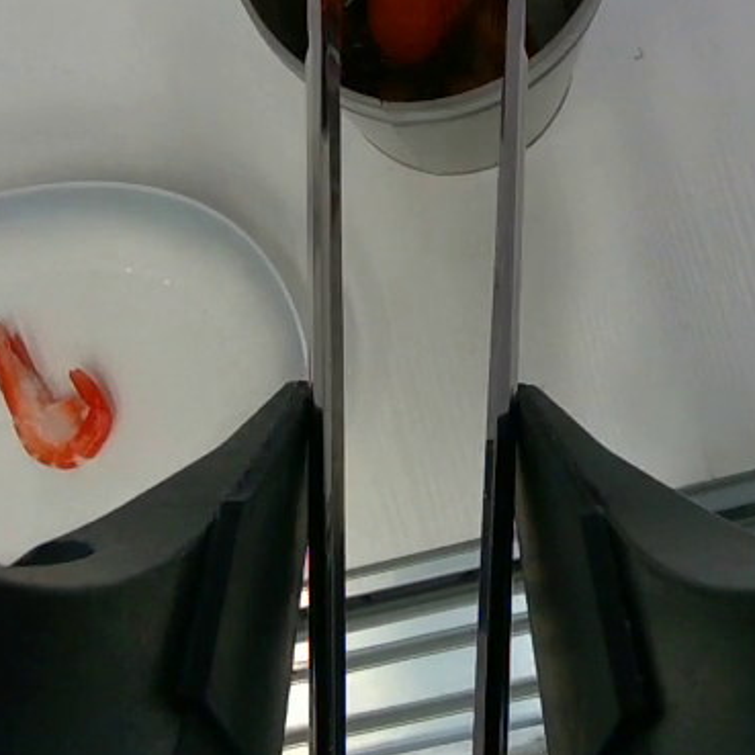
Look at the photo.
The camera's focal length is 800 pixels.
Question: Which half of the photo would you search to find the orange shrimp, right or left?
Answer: left

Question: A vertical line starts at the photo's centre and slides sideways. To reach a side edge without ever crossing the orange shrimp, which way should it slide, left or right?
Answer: right

